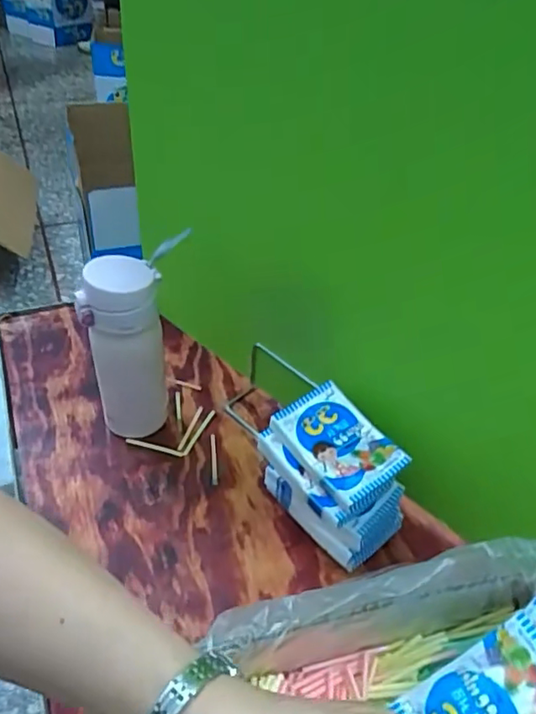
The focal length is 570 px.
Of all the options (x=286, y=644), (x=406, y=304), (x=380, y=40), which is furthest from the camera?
(x=406, y=304)

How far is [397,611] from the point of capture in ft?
1.159

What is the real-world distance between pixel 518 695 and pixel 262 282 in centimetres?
43.2

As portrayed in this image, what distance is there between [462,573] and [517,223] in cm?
39.1

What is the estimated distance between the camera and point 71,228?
79.73 inches

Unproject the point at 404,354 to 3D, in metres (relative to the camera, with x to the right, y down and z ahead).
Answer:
(0.182, -0.004, 0.762)

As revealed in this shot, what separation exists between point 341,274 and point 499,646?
1.254 feet

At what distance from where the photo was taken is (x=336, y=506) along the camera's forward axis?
1.535 ft

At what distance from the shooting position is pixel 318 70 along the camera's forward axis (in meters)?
0.284

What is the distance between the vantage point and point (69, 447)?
600 mm

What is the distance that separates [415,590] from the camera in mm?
353

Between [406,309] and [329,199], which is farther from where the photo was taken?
[406,309]

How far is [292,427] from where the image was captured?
502 millimetres

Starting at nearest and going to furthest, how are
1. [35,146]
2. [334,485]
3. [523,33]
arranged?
1. [523,33]
2. [334,485]
3. [35,146]

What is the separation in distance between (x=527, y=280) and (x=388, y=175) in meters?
0.296

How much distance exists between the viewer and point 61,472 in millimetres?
584

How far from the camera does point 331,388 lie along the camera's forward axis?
52.3cm

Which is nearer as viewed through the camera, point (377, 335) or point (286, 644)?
point (286, 644)

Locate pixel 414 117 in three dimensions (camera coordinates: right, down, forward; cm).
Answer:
(10.1, -16.6, 39.5)

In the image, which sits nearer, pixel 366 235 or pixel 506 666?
pixel 506 666

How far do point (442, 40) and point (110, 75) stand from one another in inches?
84.33

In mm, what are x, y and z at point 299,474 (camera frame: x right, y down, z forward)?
(27, 102, 495)

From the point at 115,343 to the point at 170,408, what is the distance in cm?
14.5
